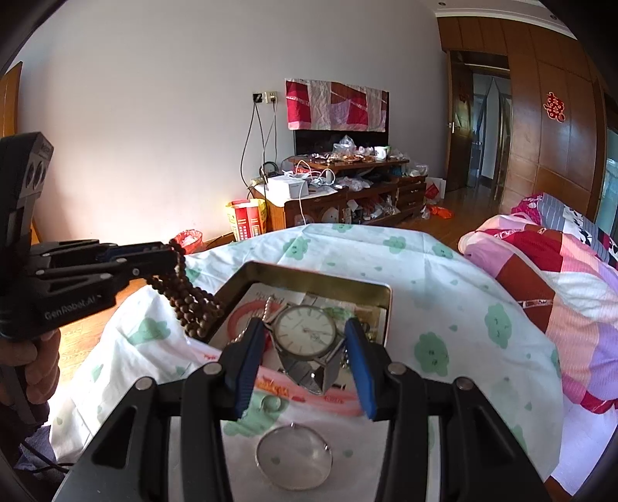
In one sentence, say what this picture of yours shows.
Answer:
It shows two black grippers handling a watch and a string of beads around an open tin on a cloth-covered surface in a home.
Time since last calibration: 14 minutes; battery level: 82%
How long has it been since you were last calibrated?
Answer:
It has been 14 minutes since my last calibration.
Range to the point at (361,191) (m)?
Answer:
1.52 m
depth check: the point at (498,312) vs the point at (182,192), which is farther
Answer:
the point at (182,192)
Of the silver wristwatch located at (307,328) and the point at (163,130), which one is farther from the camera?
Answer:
the point at (163,130)
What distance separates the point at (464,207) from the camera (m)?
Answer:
2.36 m
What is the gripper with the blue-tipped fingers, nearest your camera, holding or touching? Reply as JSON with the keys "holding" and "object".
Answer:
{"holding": true, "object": "silver wristwatch"}
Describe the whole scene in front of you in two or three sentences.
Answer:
I am in a room in front of a surface covered by a white cloth with green patterns, where a silver watch is in my gripper above an open tin box and a second black gripper on the left has a string of brown beads. Behind it, a cluttered wooden cabinet stands against a pale wall with a screen partly covered by a patterned cloth. On the right are colourful bedding, wood-panelled walls and an open door.
